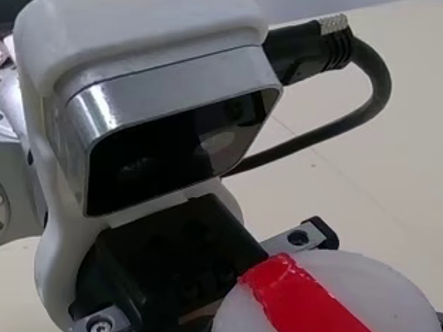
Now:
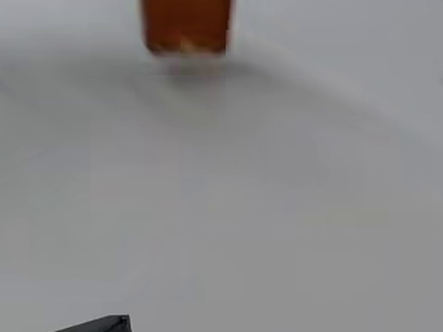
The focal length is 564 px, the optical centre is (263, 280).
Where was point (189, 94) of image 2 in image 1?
hidden
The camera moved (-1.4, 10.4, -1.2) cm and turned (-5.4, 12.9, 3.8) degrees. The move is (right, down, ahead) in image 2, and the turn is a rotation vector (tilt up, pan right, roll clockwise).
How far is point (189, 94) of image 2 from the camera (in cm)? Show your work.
Same point in image 1: hidden, so can't triangulate
Depth by eye ≈ 33.7 cm
